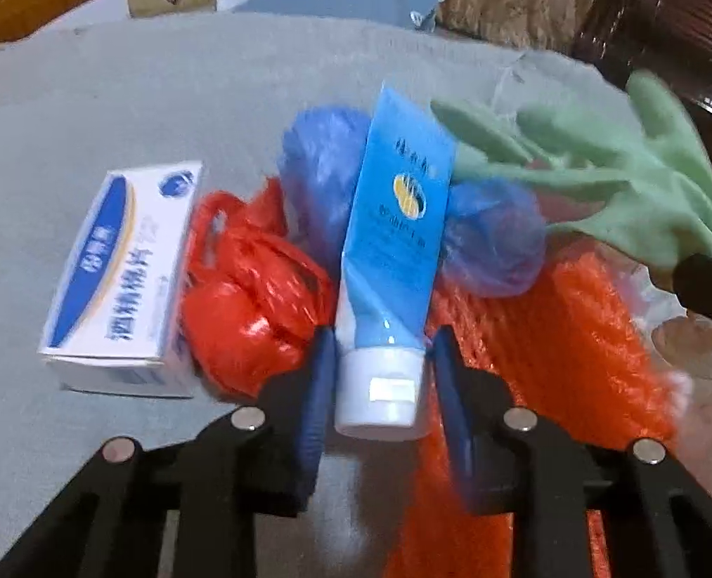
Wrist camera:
### Give me the depth of the spot at pixel (681,5).
1.005 m

### Does the spot at pixel (255,378) or the spot at pixel (611,74) sit farther from the camera?
The spot at pixel (611,74)

### What's the z-distance of the spot at pixel (111,7) from the camera?
0.495 m

### Which is farther away in this picture, the spot at pixel (231,357) or the spot at pixel (684,96)?
The spot at pixel (684,96)

### Need depth of the spot at pixel (130,244) from the camera.
0.155 m

